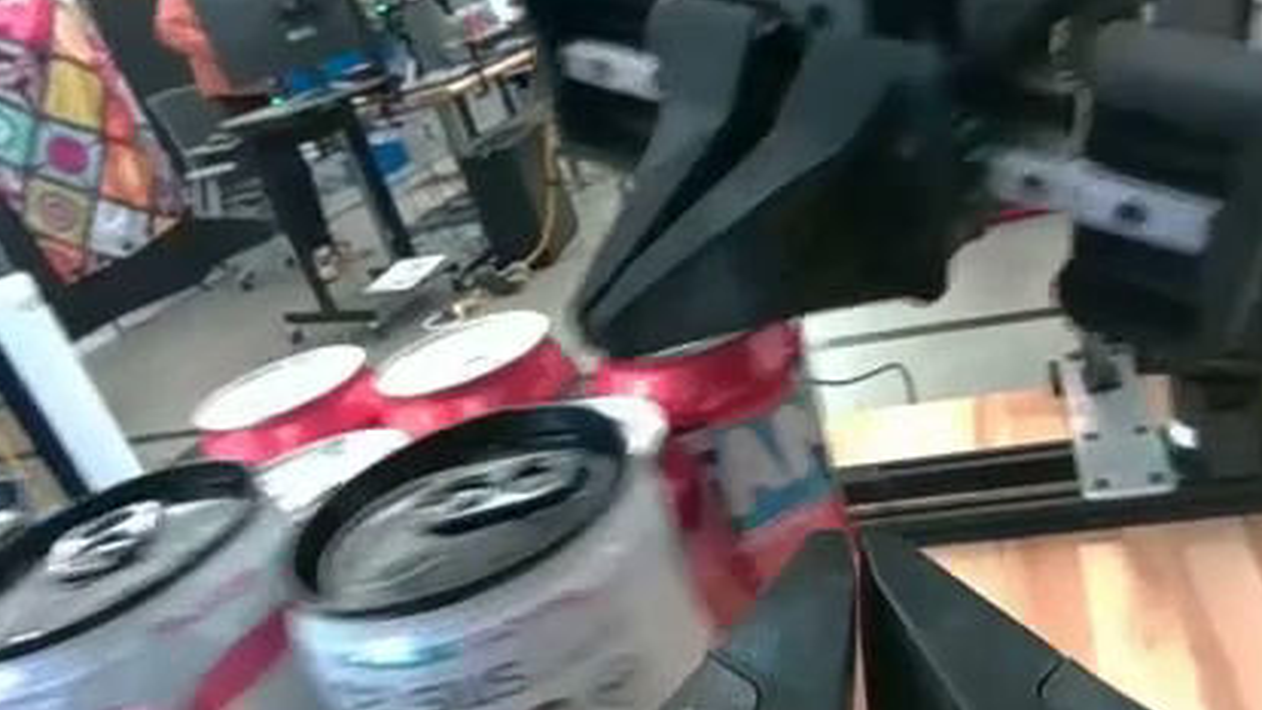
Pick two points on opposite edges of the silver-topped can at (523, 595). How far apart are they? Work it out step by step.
Real span ≈ 5.8 cm
Edges: (301, 655), (689, 551)
Apparent span = √((689 − 301)² + (655 − 551)²) = 402 px
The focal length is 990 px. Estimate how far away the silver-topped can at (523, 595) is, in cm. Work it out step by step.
Distance from the camera = focal length × real span ÷ apparent span = 990 × 5.8 ÷ 402 = 14.3 cm
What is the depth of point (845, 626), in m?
0.08
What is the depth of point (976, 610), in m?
0.08
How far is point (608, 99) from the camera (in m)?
0.26
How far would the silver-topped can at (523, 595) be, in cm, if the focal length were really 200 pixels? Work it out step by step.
Distance from the camera = focal length × real span ÷ apparent span = 200 × 5.8 ÷ 402 = 2.9 cm
